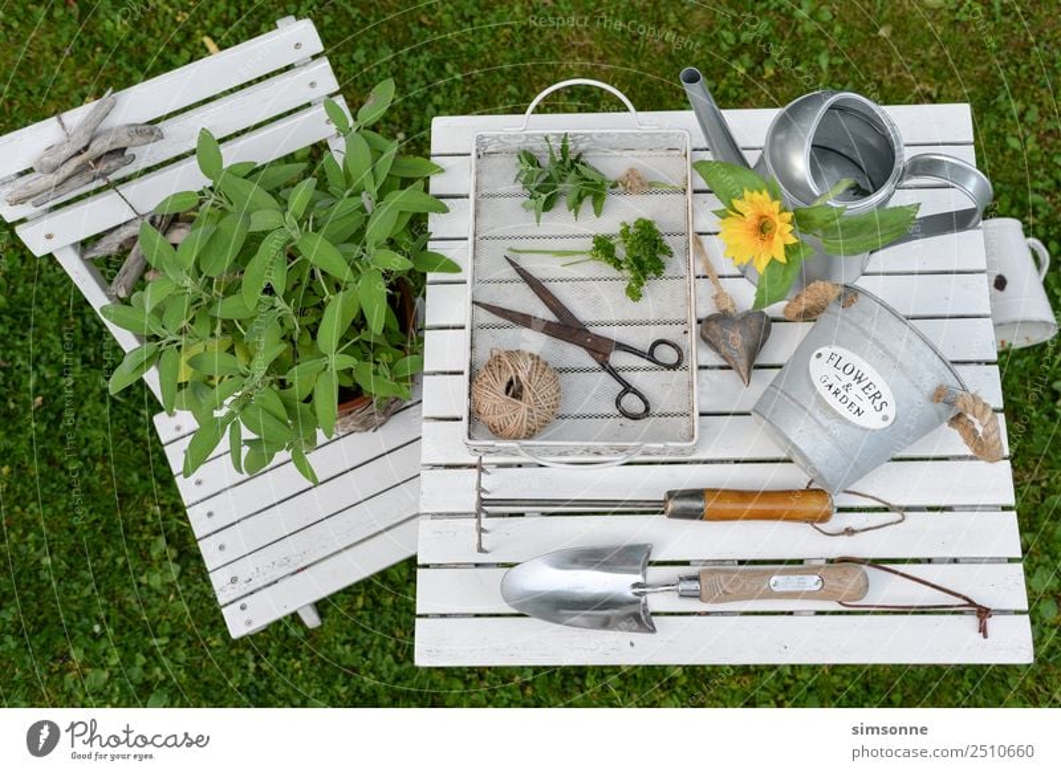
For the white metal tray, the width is 20.5cm.
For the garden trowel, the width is 7.7cm.
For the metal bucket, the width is 14.2cm.
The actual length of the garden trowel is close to 32.1cm.
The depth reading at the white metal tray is 116.6cm.
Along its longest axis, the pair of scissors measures 18.3cm.
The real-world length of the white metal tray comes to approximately 34.7cm.
